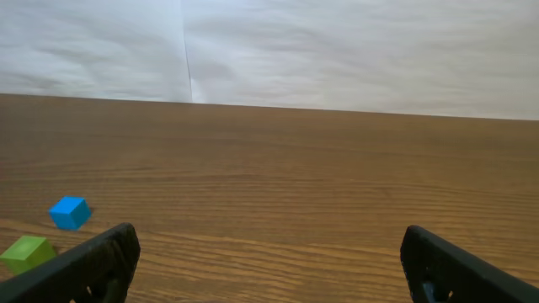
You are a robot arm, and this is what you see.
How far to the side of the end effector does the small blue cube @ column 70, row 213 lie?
Left: 0.226m
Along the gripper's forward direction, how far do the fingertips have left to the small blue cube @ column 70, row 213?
0.162m
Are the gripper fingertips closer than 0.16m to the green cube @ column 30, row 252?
No
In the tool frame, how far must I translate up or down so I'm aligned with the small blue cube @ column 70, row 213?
Down: 0.131m
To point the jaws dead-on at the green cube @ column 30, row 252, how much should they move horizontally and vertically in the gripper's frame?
Left: 0.229m and down: 0.132m
